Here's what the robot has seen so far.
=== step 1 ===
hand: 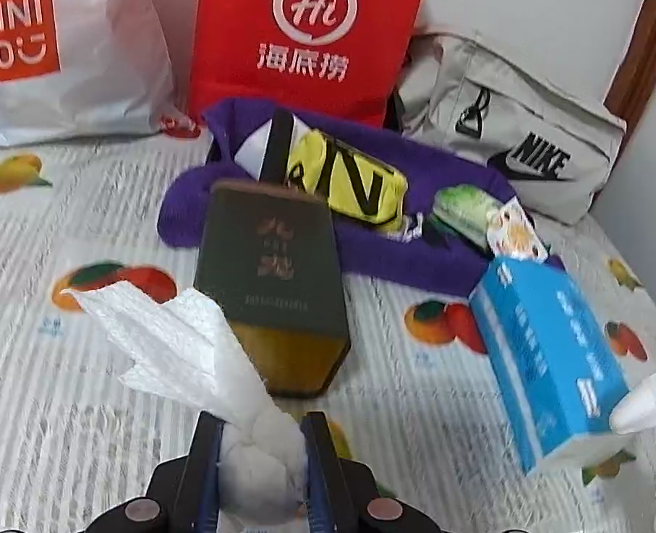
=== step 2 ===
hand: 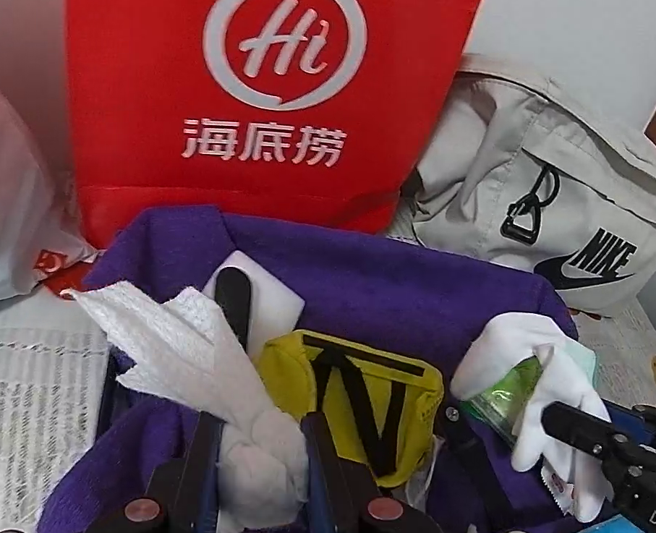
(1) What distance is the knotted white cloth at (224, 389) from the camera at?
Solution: About 0.122 m.
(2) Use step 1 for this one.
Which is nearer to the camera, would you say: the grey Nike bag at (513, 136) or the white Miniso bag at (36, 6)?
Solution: The white Miniso bag sits closer.
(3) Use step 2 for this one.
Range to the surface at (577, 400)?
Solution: It's 0.210 m away.
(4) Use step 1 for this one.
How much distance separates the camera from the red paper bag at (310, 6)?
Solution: About 0.397 m.
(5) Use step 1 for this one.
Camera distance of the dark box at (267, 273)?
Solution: Close to 0.226 m.
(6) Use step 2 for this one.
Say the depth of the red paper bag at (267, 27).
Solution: Maybe 0.202 m.
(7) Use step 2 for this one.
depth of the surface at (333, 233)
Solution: It's about 0.301 m away.
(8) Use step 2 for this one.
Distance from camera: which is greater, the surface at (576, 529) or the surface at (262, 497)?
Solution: I think the surface at (576, 529).
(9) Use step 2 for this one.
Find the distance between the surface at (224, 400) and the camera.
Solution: It's about 0.119 m away.
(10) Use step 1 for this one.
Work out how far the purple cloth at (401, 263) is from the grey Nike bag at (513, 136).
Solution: ~0.277 m
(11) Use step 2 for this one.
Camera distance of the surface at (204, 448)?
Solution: Around 0.097 m.
